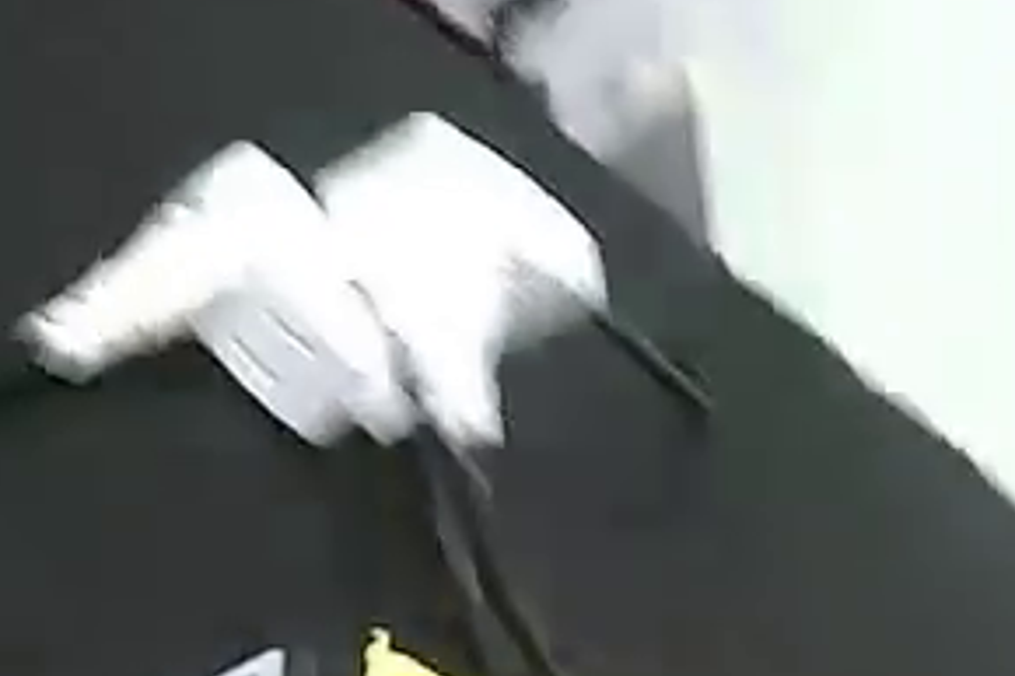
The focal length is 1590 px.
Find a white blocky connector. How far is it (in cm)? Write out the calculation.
Position in the image: (362, 299)
Endpoints: (85, 280), (603, 280)
Span in the image = 603 − 85 = 518 px
Physical span ≈ 10.3 cm
Distance from the camera = focal length × physical span ÷ span in the image = 1590 × 10.3 ÷ 518 = 31.6 cm
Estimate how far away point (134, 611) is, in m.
0.27
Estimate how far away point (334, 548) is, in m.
0.31
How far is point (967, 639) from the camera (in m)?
0.48
